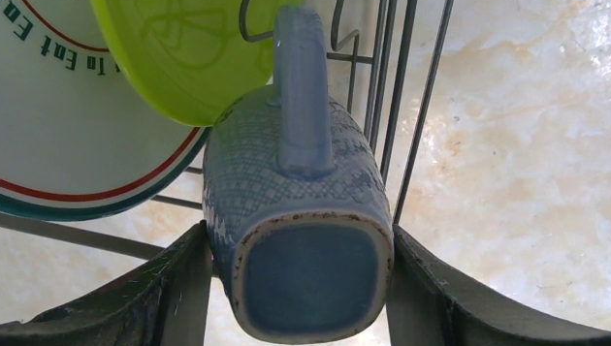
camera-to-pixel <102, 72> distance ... 6.4 inches
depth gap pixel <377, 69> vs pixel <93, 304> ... 6.4 inches
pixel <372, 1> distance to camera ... 8.9 inches
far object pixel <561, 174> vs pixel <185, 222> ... pixel <185, 222>
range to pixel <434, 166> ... 10.2 inches
